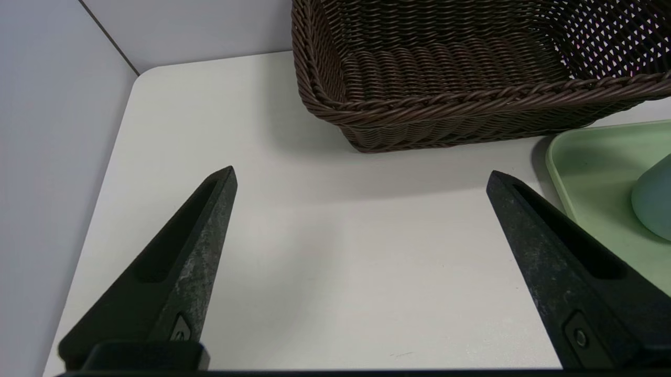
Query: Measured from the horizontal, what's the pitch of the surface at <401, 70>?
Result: about 2°
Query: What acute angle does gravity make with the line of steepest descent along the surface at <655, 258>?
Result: about 89°
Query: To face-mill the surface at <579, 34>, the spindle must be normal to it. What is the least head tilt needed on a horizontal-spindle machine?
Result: about 18°
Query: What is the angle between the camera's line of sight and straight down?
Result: about 28°
